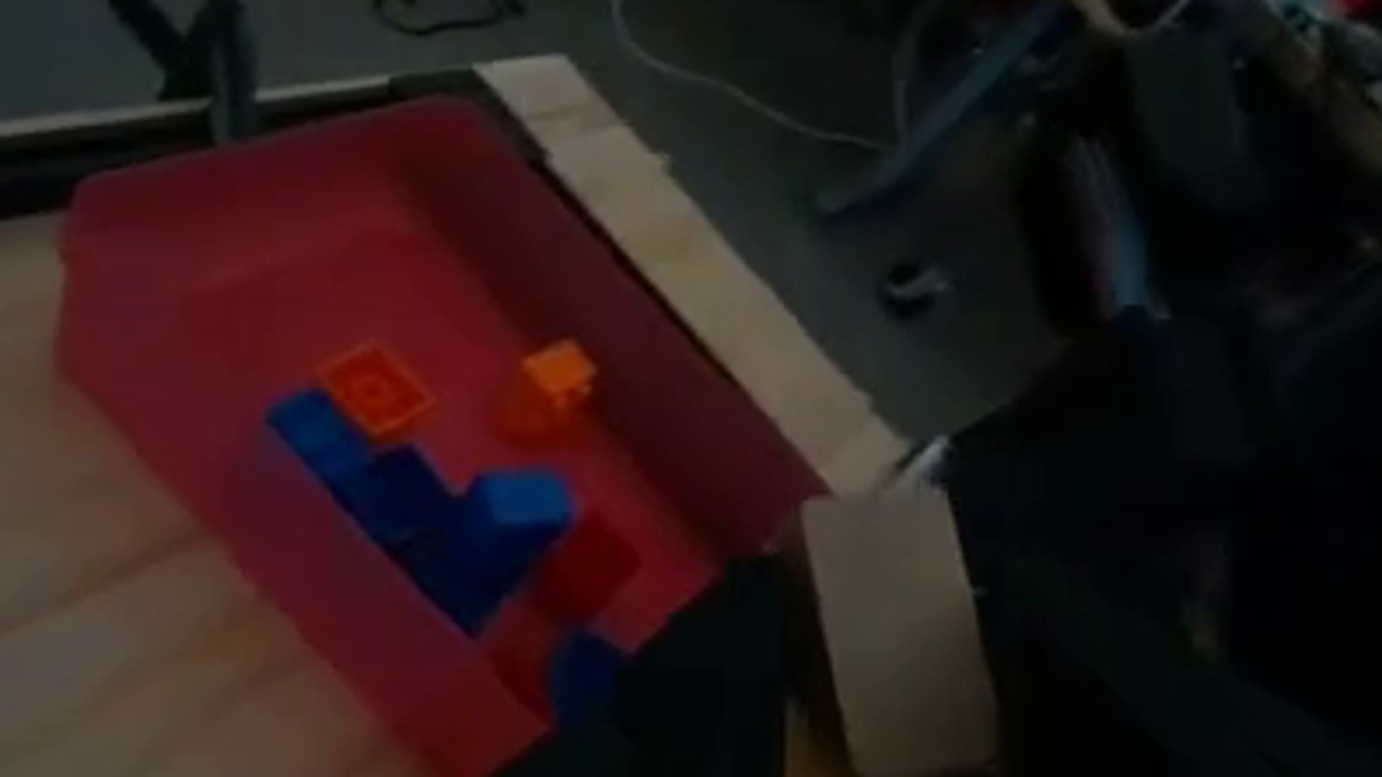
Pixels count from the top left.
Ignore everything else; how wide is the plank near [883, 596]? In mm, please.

13

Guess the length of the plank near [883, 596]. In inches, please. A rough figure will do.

1

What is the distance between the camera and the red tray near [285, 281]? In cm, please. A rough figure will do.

44

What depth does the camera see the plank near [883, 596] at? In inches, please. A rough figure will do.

4

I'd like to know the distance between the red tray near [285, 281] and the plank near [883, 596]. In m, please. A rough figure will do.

0.41

